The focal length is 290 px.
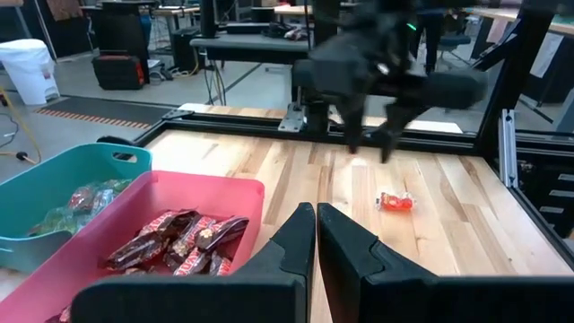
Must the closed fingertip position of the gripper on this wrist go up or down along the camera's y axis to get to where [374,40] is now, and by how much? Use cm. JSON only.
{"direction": "up", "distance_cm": 11.8}

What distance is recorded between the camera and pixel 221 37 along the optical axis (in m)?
1.047

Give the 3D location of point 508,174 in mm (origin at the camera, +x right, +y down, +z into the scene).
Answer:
(408, 19, 537)

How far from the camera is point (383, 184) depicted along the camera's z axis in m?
0.524

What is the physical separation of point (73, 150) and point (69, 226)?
0.132 metres

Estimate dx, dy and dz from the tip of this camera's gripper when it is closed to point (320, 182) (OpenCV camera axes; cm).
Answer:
(4.6, 1.4, 41.8)

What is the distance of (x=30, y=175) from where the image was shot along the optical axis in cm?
40.2

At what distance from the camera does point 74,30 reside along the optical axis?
190.65 inches

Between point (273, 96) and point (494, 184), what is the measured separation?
319.0cm

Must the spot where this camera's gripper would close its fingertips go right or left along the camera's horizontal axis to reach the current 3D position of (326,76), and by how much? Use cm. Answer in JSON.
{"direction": "right", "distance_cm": 2.1}

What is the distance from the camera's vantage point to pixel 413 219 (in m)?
0.444

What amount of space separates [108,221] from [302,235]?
368 millimetres

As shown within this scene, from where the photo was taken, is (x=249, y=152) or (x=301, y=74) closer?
(x=301, y=74)

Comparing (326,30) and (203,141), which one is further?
(203,141)

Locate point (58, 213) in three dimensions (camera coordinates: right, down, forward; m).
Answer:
(-0.322, 0.068, 0.402)

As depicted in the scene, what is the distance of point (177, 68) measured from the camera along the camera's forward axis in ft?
16.098

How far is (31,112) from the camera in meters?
3.216

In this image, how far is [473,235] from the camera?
41.7 centimetres

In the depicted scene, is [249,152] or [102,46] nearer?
[249,152]

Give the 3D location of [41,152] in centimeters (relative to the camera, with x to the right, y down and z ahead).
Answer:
(-210.0, -9.5, 243.5)

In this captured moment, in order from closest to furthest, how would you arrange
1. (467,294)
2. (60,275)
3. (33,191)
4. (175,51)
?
1. (467,294)
2. (60,275)
3. (33,191)
4. (175,51)

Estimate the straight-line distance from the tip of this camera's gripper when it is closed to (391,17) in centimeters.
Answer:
21.2

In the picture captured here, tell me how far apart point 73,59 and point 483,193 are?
6604 mm

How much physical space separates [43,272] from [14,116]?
13.142 feet

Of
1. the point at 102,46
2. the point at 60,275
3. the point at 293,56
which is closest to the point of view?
the point at 60,275

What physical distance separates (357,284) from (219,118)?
0.718m

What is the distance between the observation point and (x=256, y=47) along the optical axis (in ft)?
3.150
